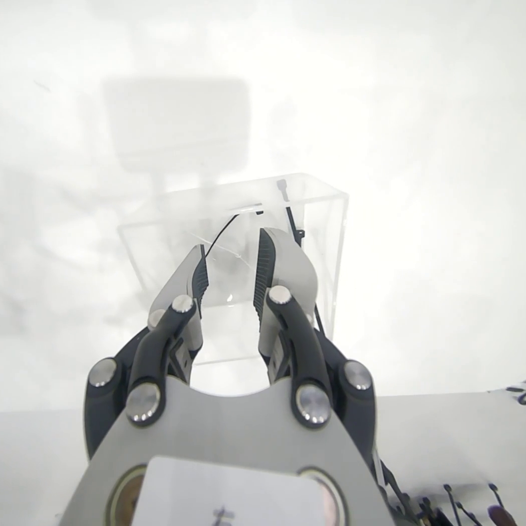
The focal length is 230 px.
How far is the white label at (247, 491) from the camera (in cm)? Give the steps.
True size: about 3.7 cm
Edge pixels: (141, 491), (321, 491)
Apparent size = 321 - 141 = 180 px
Depth = focal length * true size / apparent size = 230 * 3.7 / 180 = 4.7 cm
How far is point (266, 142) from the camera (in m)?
0.12
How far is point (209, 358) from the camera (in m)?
0.20
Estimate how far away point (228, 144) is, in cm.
11.7
